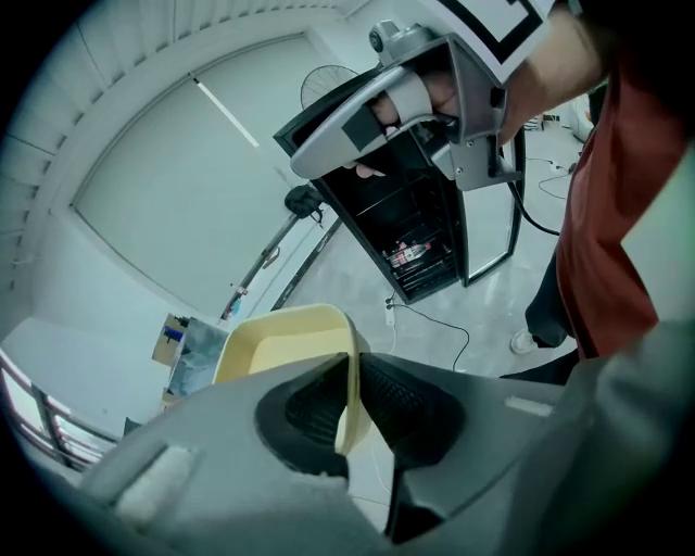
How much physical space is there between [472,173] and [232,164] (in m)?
2.065

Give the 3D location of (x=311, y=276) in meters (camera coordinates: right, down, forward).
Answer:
(-0.429, 0.024, 1.815)

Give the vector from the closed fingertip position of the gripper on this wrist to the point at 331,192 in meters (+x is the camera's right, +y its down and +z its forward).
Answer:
(-0.061, -0.300, 0.355)

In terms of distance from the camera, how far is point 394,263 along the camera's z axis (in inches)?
34.05

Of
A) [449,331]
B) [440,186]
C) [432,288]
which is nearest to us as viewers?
[440,186]

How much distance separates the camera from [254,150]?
1.395 meters

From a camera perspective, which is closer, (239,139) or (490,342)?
(490,342)

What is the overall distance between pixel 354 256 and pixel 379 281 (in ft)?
1.474

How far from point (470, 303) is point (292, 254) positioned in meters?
1.701

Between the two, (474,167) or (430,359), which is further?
(430,359)

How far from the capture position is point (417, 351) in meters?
0.826

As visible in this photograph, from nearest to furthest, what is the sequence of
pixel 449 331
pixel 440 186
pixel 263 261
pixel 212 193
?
pixel 440 186
pixel 449 331
pixel 212 193
pixel 263 261

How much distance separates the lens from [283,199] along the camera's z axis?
1.795 meters

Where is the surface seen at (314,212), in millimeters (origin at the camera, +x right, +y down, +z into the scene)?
(-422, -750, 1890)

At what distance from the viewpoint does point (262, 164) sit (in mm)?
1504

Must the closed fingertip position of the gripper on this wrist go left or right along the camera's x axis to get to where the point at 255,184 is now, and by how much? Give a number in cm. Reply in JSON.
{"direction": "left", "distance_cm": 103.2}

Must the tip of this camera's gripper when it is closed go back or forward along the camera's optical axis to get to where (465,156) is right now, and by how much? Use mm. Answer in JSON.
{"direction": "back", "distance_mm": 28}

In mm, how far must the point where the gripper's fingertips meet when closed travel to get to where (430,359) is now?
878

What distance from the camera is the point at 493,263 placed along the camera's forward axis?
74.7 cm

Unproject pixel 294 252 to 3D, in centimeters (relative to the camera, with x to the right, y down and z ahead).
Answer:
(-61.8, -24.8, 180.2)

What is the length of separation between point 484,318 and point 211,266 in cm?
226.4

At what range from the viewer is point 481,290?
78.0cm

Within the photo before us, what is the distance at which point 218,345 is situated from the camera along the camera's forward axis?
3.862ft

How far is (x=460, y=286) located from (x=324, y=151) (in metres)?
1.038

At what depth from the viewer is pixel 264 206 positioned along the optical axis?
1661mm

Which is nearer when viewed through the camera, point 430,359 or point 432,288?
point 430,359

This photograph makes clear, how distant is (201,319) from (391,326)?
1792 mm
